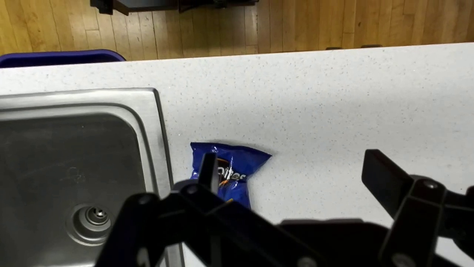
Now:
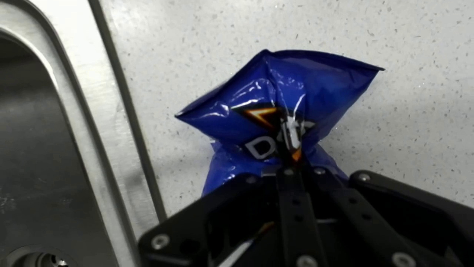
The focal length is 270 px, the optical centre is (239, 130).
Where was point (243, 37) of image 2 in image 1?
[220, 133]
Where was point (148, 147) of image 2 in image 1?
[173, 172]
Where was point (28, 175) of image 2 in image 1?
[95, 165]
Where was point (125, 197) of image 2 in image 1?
[159, 191]
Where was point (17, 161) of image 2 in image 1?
[90, 156]
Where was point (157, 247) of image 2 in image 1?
on the gripper
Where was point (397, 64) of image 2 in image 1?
[286, 152]
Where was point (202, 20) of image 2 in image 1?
[204, 125]
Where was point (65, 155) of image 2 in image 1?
[118, 157]
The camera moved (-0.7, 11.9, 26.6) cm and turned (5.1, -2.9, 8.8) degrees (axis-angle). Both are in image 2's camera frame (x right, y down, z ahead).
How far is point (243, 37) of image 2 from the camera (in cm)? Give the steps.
Match in image 1: (220, 133)
Lens distortion: small
With the camera's turn undone = (220, 133) rotated by (-5.1, 2.9, -8.8) degrees = (236, 159)
Shift in y = 159 − 37 = 122 px
Pixels from centre = 159 − 130 = 29 px
Depth = (focal length × move down − pixels from centre × move ahead) / shift = (270 × 11.9 − 29 × 26.6) / 122 = (3213 − 771.4) / 122 = 2441.6 / 122 = 20.0 cm
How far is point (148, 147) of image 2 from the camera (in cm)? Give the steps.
Match in image 1: (173, 172)
Lens distortion: small
With the camera's turn undone = (173, 172) rotated by (-5.1, 2.9, -8.8) degrees = (195, 205)
Shift in y = 205 − 147 = 58 px
Pixels from centre = 205 − 130 = 75 px
Depth = (focal length × move down − pixels from centre × move ahead) / shift = (270 × 11.9 − 75 × 26.6) / 58 = (3213 − 1995) / 58 = 1218 / 58 = 21.0 cm
